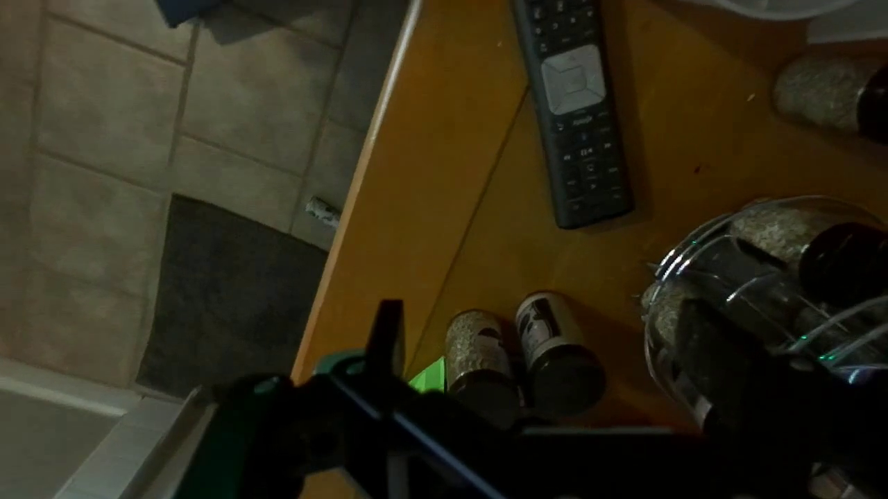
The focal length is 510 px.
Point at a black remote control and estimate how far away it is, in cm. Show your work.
Pixel: (559, 23)
Opposite edges: (537, 115), (614, 102)
Size in the image = √((614 − 537)² + (115 − 102)²) = 78 px
Actual size ≈ 4.6 cm
Distance = focal length × actual size ÷ size in the image = 510 × 4.6 ÷ 78 = 30.1 cm
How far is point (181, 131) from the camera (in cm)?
117.7
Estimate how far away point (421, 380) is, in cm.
39.6
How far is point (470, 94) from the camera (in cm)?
32.6
